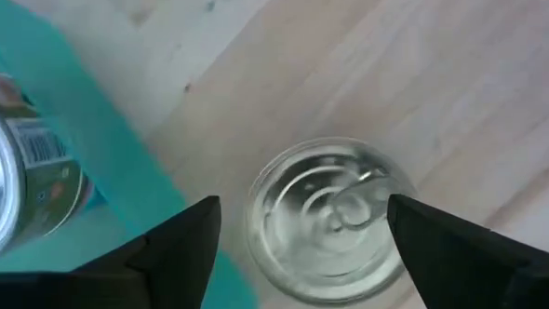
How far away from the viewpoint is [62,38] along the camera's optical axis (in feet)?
0.616

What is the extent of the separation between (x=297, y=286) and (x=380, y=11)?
6.64 inches

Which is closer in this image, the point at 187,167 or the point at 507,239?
the point at 507,239

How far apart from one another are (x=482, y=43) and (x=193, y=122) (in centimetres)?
18.3

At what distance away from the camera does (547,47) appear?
0.175 m

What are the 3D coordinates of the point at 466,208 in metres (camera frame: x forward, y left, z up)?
(0.191, -0.123, -0.034)

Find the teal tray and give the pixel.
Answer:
(87, 141)

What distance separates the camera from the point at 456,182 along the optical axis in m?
0.189

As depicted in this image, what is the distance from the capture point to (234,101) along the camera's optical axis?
189 millimetres

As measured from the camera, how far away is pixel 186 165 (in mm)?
196

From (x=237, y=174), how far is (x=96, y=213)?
0.101m

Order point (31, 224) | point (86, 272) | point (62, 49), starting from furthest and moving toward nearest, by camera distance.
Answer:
1. point (62, 49)
2. point (31, 224)
3. point (86, 272)

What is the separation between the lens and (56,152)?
137 mm

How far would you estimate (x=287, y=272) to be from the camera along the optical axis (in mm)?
173

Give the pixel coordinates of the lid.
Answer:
(326, 219)

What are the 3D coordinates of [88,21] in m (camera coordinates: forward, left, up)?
(0.187, 0.117, 0.083)

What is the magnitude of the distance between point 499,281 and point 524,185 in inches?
6.67

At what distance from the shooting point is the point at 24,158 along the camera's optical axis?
0.123 m
